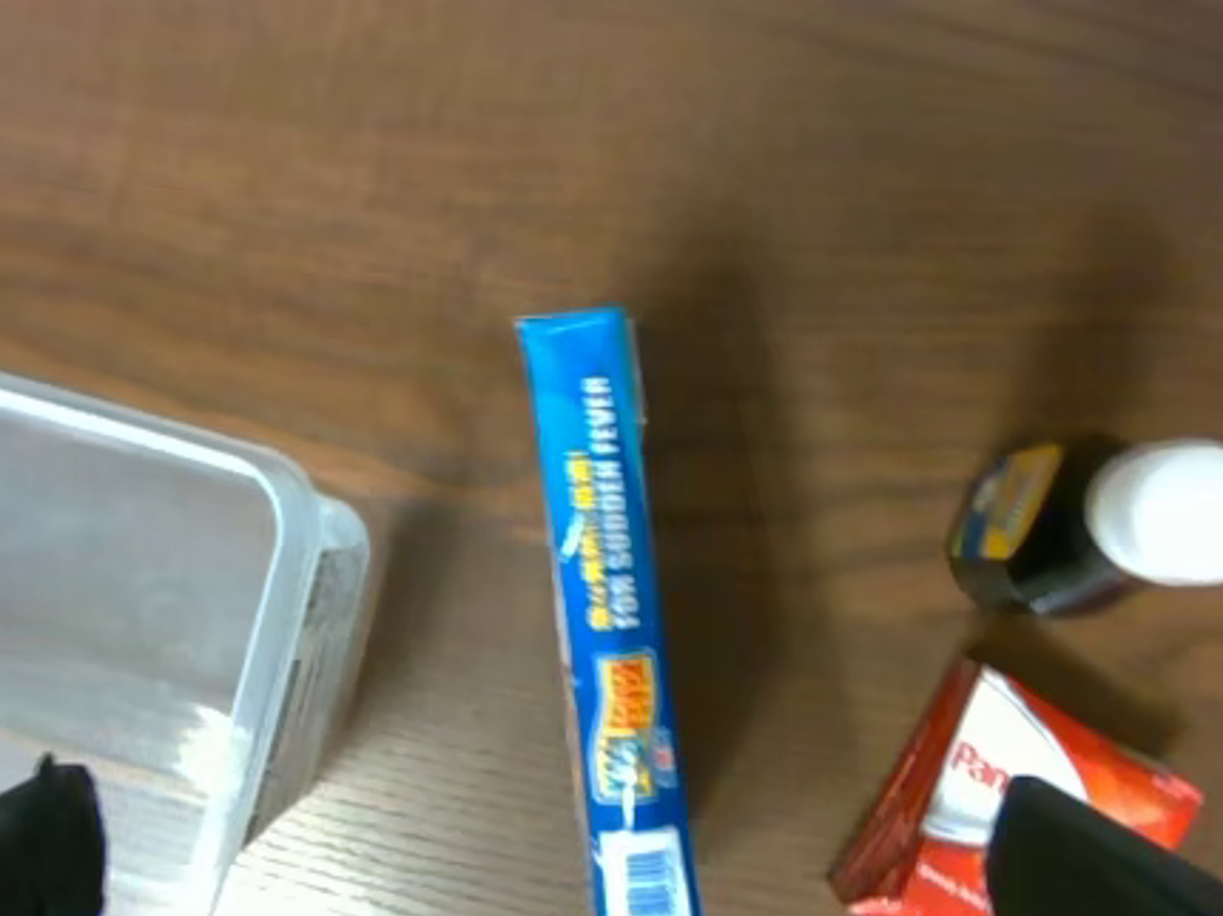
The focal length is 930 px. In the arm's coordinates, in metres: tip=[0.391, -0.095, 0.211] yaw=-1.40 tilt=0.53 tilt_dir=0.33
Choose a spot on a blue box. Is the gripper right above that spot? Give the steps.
Blue box: at (604, 655)
Where the gripper would land: (591, 709)
Offset right in the image ≈ 0.003 m
Offset up in the image ≈ 0.013 m
Image right, in the arm's axes = (cos(yaw), sin(yaw)) = (cos(-1.40), sin(-1.40)) = (0.170, -0.985)
Image up, in the arm's axes = (-sin(yaw), cos(yaw)) = (0.985, 0.170)
Move = offset right × image right + offset up × image up = 0.003 × (0.170, -0.985) + 0.013 × (0.985, 0.170) = (0.013, -0.001) m
New position = tip + move = (0.391, -0.095) + (0.013, -0.001) = (0.404, -0.096) m
Distance to move = √(0.013² + (-0.001)²) = 0.013 m
Lined up (within 0.02 m)? 0.013 < 0.02, so yes
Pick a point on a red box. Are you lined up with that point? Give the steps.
Red box: at (942, 880)
Where the gripper would land: (591, 709)
Offset right in the image ≈ 0.098 m
Offset up in the image ≈ -0.054 m
Image right, in the arm's axes = (cos(yaw), sin(yaw)) = (cos(-1.40), sin(-1.40)) = (0.170, -0.985)
Image up, in the arm's axes = (-sin(yaw), cos(yaw)) = (0.985, 0.170)
Move = offset right × image right + offset up × image up = 0.098 × (0.170, -0.985) + (-0.054) × (0.985, 0.170) = (-0.037, -0.106) m
New position = tip + move = (0.391, -0.095) + (-0.037, -0.106) = (0.354, -0.201) m
Distance to move = √((-0.037)² + (-0.106)²) = 0.112 m
Lined up (within 0.02 m)? 0.112 ≥ 0.02, so no
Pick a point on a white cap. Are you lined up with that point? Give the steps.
White cap: at (1124, 524)
Where the gripper would land: (591, 709)
Offset right in the image ≈ 0.118 m
Offset up in the image ≈ 0.043 m
Image right, in the arm's axes = (cos(yaw), sin(yaw)) = (cos(-1.40), sin(-1.40)) = (0.170, -0.985)
Image up, in the arm's axes = (-sin(yaw), cos(yaw)) = (0.985, 0.170)
Move = offset right × image right + offset up × image up = 0.118 × (0.170, -0.985) + 0.043 × (0.985, 0.170) = (0.062, -0.109) m
New position = tip + move = (0.391, -0.095) + (0.062, -0.109) = (0.453, -0.204) m
Distance to move = √(0.062² + (-0.109)²) = 0.125 m
Lined up (within 0.02 m)? 0.125 ≥ 0.02, so no
